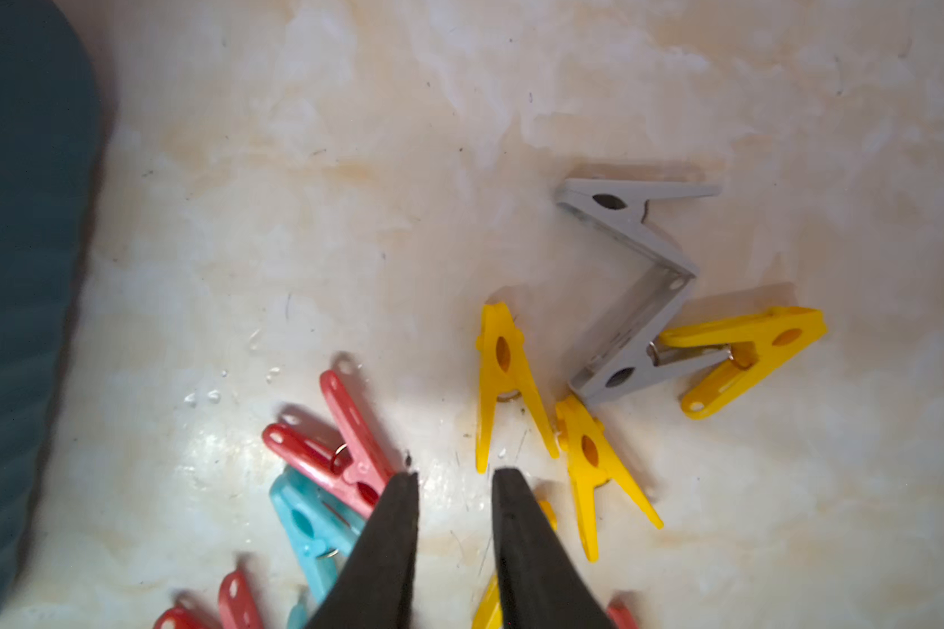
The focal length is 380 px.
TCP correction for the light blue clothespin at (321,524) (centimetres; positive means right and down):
(-4.9, 3.9)
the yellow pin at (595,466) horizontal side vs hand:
right
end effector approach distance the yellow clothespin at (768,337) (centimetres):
5.1
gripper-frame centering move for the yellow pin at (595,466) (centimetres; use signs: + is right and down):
(4.8, 2.6)
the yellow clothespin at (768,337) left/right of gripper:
right
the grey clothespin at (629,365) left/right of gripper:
right
